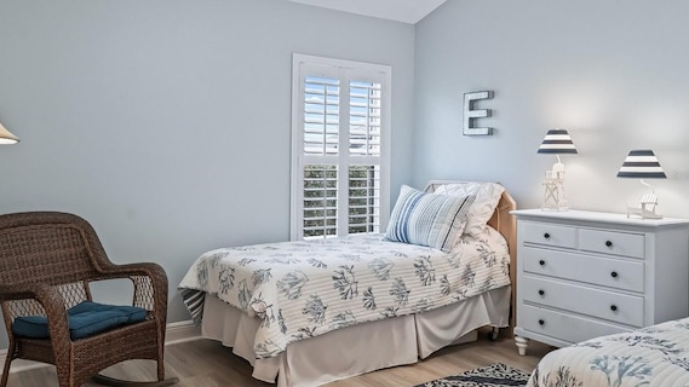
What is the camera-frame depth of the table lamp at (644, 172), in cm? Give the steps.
Opposite edges: (642, 149), (642, 218)
Real size across the view ≈ 39.3 cm
Apparent size = 218 - 149 = 69 px
Focal length ≈ 590 px
Distance from the camera = focal length * real size / apparent size = 590 * 39.3 / 69 = 336.0 cm
